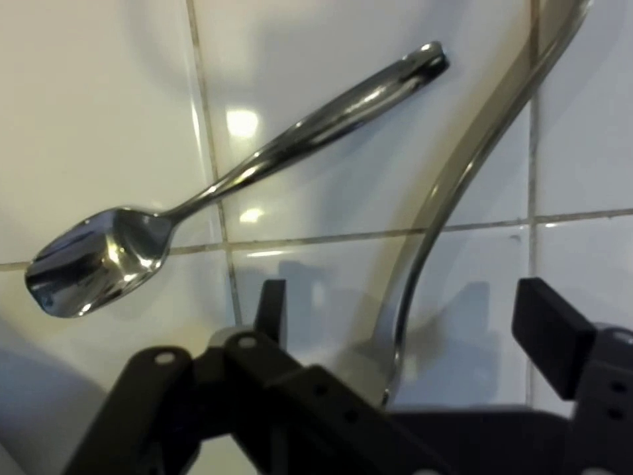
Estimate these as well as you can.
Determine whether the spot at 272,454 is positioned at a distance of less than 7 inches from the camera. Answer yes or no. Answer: yes
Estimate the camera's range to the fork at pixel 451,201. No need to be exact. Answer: 18 centimetres
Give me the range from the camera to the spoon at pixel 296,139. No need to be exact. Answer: 17 centimetres
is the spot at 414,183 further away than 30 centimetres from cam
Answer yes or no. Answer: no
